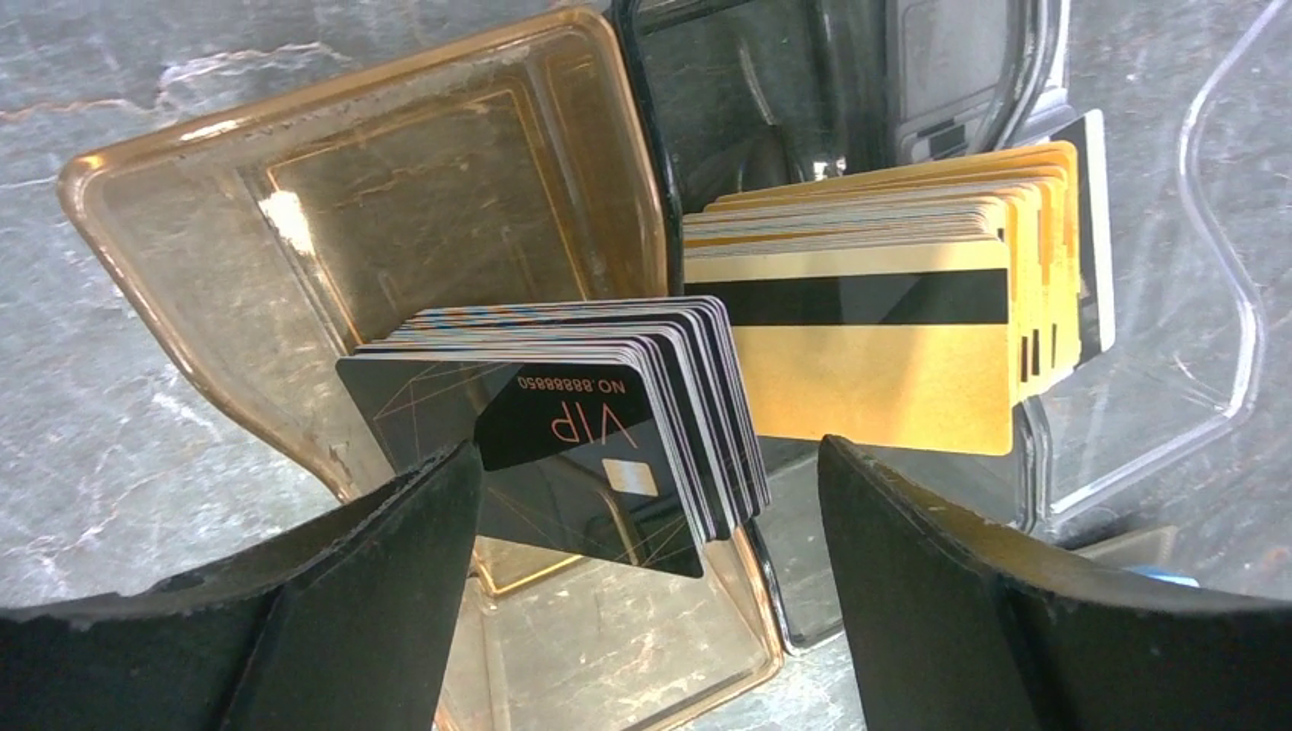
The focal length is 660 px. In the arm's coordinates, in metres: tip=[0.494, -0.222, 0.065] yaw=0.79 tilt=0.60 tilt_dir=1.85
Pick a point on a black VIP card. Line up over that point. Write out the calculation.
Black VIP card: at (558, 418)
Where the gripper would land: (648, 449)
Error right in the image ≈ -0.020 m
Error up in the image ≈ 0.014 m
Image right, in the arm's axes = (cos(yaw), sin(yaw)) = (cos(0.79), sin(0.79)) = (0.704, 0.710)
Image up, in the arm's axes = (-sin(yaw), cos(yaw)) = (-0.710, 0.704)
Move = error right × image right + error up × image up = -0.020 × (0.704, 0.710) + 0.014 × (-0.710, 0.704) = (-0.024, -0.004) m
Target = tip + move = (0.494, -0.222) + (-0.024, -0.004) = (0.470, -0.226) m
Distance to move = √((-0.024)² + (-0.004)²) = 0.024 m
Lined up before the move (within 0.02 m)? 0.024 ≥ 0.02, so no
